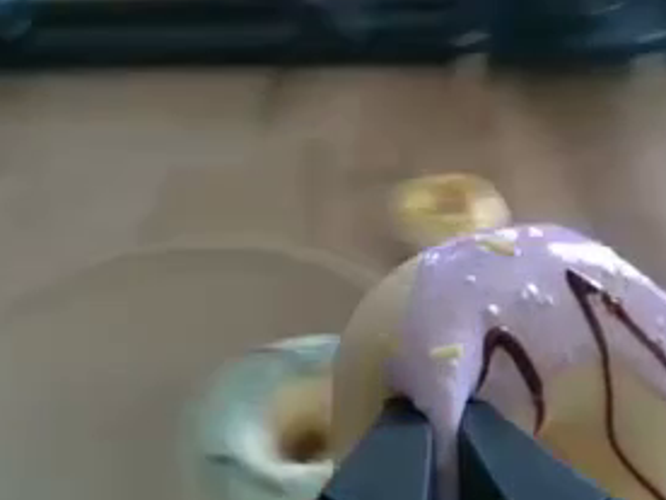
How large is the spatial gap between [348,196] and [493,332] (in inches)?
11.93

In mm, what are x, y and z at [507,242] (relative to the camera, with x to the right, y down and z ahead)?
(28, -1, 123)

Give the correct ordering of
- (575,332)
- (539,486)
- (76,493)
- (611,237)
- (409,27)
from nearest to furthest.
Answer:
1. (539,486)
2. (575,332)
3. (76,493)
4. (611,237)
5. (409,27)

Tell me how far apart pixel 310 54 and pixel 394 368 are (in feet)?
1.476

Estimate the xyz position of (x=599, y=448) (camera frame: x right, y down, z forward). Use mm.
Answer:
(42, 31, 119)

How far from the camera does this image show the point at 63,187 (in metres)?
0.435

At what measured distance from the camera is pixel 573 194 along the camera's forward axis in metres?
0.403

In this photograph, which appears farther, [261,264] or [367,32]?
[367,32]

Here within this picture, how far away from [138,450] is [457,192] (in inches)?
7.47

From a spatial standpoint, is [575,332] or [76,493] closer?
[575,332]

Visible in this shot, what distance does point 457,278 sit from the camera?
0.379 ft

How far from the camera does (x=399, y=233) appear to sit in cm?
38.5

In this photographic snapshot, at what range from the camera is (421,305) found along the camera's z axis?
11.0 cm

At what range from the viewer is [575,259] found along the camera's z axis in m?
0.123

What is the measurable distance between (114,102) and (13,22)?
97 millimetres

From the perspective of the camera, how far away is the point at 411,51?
51.7 cm

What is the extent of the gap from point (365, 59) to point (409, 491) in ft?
1.559

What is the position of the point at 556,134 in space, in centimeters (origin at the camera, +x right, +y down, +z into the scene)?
(12.8, -6.6, 44.7)

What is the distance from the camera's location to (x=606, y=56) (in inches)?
19.22

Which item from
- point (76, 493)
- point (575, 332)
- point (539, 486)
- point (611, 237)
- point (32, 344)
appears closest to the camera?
point (539, 486)

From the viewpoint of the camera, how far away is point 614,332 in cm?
12.1

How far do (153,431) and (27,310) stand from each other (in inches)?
2.82

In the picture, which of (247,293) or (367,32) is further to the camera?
(367,32)
